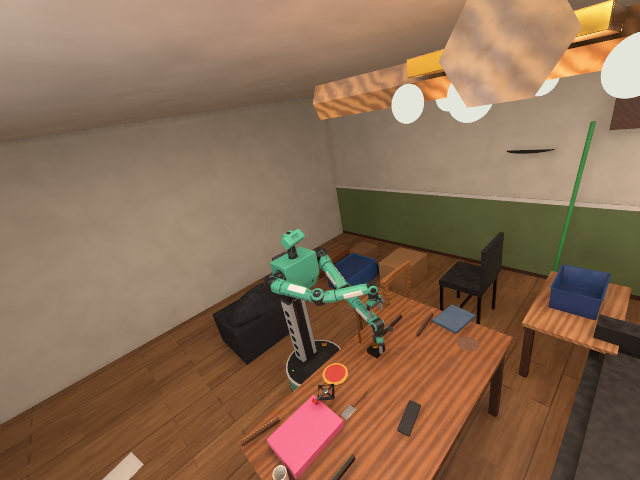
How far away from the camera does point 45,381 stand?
329.5 cm

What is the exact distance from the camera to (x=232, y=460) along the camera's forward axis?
2.35m

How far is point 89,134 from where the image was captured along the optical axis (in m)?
3.15

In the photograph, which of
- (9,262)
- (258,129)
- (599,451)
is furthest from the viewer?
(258,129)

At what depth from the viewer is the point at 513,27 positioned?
0.28 metres

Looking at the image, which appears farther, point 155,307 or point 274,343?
point 155,307

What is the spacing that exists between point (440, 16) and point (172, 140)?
11.359 ft

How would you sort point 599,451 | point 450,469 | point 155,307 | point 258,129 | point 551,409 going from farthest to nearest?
1. point 258,129
2. point 155,307
3. point 551,409
4. point 450,469
5. point 599,451

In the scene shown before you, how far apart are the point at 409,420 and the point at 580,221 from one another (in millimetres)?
3114

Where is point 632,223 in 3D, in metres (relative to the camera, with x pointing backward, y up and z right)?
(-2.906, 0.166, 3.138)

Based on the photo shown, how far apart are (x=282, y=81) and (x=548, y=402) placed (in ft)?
11.03

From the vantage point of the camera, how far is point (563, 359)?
2642mm

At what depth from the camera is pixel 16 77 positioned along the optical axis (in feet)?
3.12

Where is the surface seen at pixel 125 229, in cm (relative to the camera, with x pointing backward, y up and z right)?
(-354.2, 12.9, -238.1)

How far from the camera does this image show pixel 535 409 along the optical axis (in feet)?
7.53

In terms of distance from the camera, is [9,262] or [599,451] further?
[9,262]

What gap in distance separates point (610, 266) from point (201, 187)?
5028 millimetres

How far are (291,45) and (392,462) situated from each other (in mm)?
2014

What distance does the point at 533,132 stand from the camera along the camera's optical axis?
3203 millimetres

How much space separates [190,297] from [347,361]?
302.0cm

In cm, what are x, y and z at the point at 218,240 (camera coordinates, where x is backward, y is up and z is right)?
(-437.2, -0.8, -153.3)

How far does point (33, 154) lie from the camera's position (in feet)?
9.50
